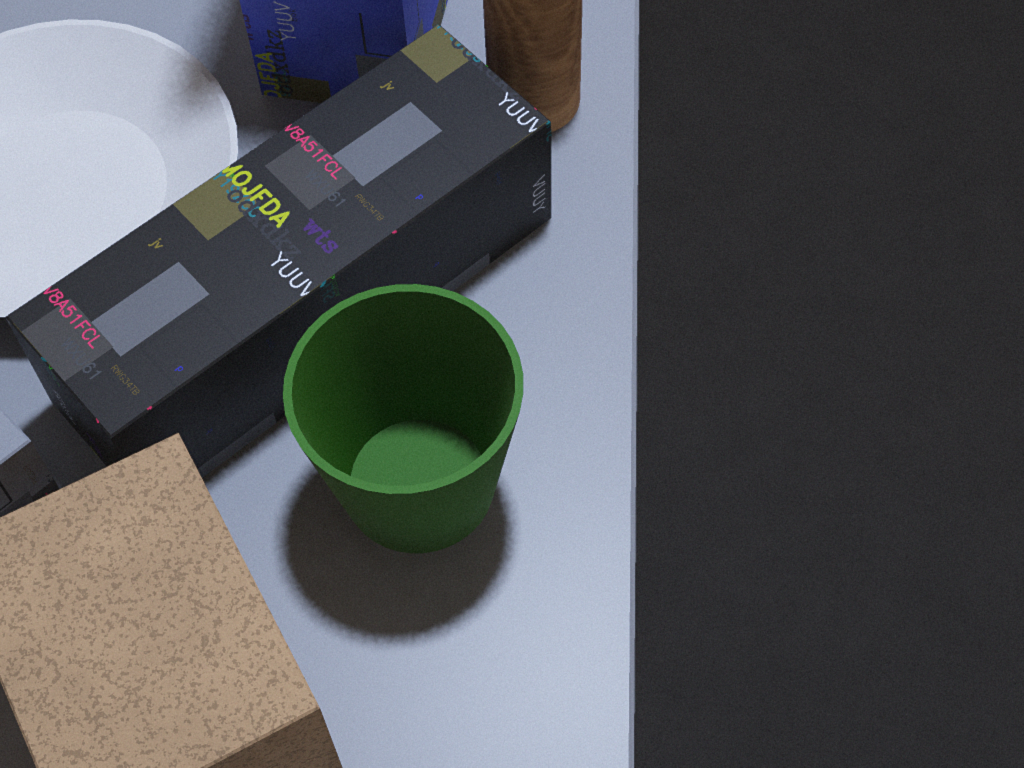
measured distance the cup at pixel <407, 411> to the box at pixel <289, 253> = 8 cm
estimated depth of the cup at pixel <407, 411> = 64 cm
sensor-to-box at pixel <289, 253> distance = 61 cm
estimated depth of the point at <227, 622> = 53 cm
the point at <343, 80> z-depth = 71 cm
